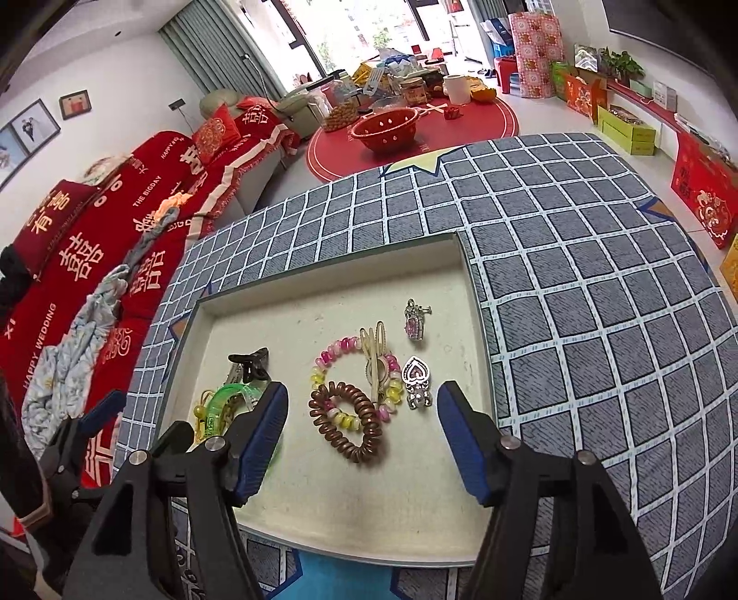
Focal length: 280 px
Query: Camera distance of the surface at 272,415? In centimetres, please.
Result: 9.5 centimetres from the camera.
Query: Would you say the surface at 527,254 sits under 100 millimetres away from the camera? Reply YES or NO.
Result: NO.
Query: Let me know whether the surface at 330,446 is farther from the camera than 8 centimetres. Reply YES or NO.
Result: YES.
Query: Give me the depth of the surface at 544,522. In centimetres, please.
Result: About 10.2 centimetres from the camera.
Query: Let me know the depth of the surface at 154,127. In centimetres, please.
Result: Its depth is about 156.5 centimetres.
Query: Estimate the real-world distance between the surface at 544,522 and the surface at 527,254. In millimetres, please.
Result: Approximately 195 millimetres.
